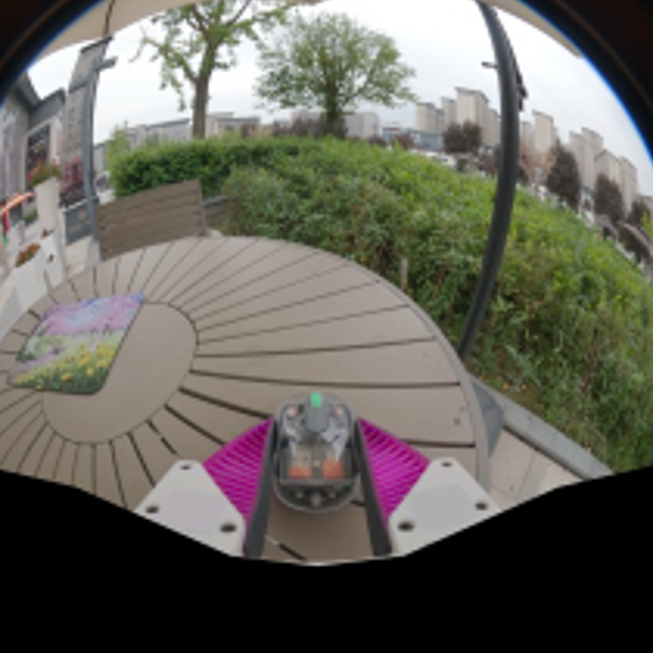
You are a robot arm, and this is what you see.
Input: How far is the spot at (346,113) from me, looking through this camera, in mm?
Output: 4979 mm
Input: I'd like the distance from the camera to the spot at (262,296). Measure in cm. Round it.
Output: 38 cm
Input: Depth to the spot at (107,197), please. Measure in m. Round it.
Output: 3.57 m
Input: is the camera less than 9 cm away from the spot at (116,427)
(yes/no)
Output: no
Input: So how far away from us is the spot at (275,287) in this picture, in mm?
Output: 398 mm
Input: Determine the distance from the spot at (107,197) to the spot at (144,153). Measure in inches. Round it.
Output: 102 in
